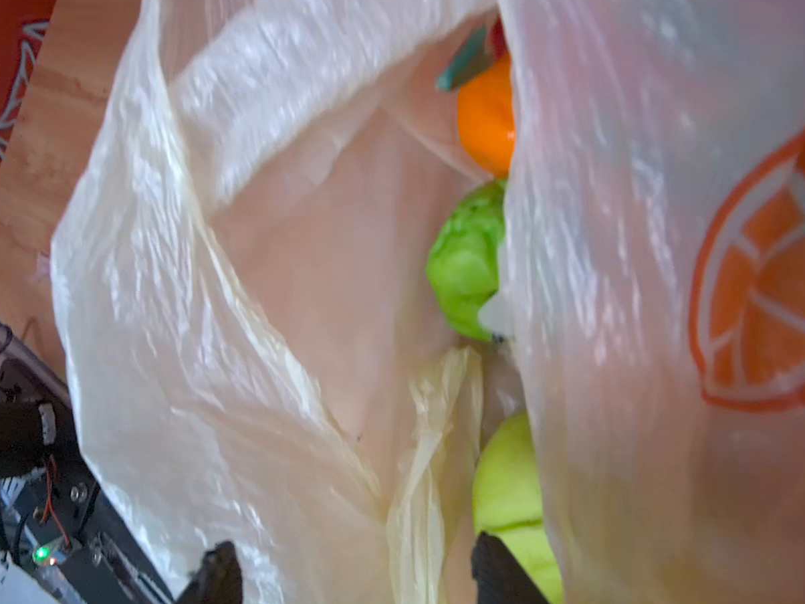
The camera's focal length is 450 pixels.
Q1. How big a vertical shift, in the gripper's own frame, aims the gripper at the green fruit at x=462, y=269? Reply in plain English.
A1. Just 0.014 m up.

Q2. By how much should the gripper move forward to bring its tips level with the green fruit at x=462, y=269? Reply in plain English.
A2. 0.114 m in the pointing direction.

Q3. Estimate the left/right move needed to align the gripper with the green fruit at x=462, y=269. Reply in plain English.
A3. It comes to 0.045 m to the right.

